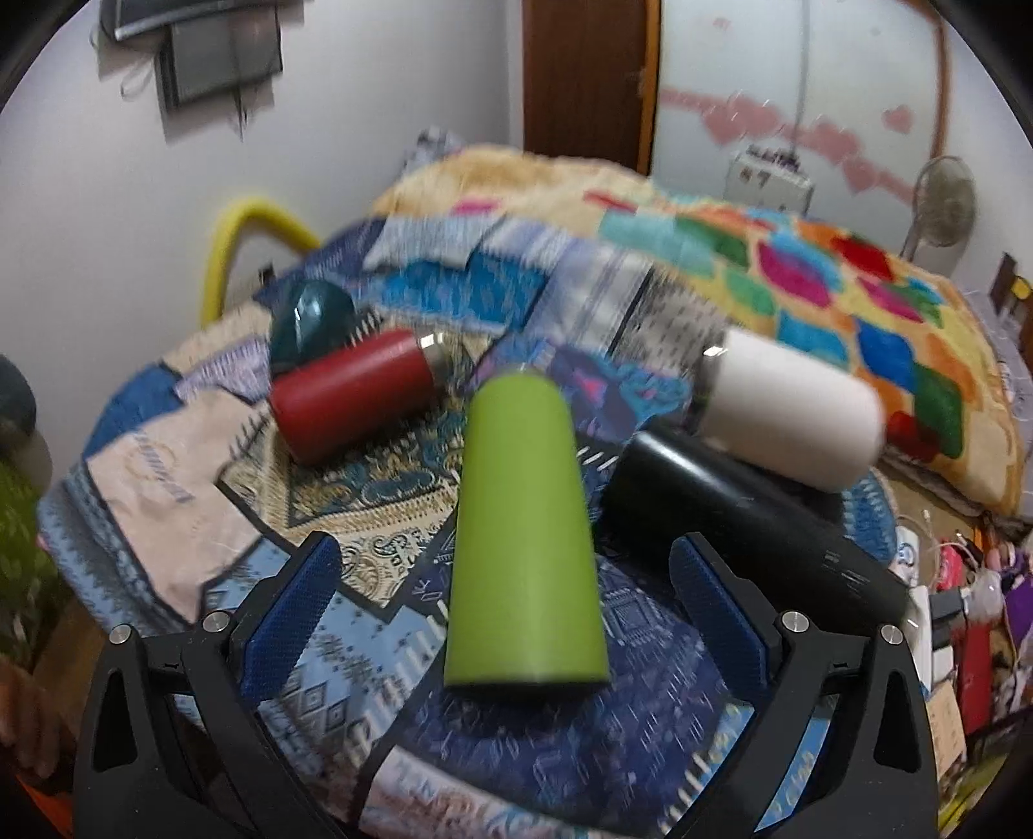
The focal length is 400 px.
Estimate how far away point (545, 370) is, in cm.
32.4
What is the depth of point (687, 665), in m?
0.16
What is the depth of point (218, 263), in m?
0.93
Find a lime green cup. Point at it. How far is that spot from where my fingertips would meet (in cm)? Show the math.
Where the fingertips would meet: pixel (508, 538), depth ≈ 12.9 cm
Lime green cup: pixel (525, 616), depth ≈ 12.9 cm
Ahead = object depth - fingertip depth = 12.9 - 12.9 = 0.0 cm
Right of the fingertips ≈ 0.6 cm
Down from the fingertips ≈ 2.9 cm
Total distance = sqrt(ahead^2 + right^2 + down^2) = sqrt(0.0^2 + 0.6^2 + 2.9^2) = 3.0 cm
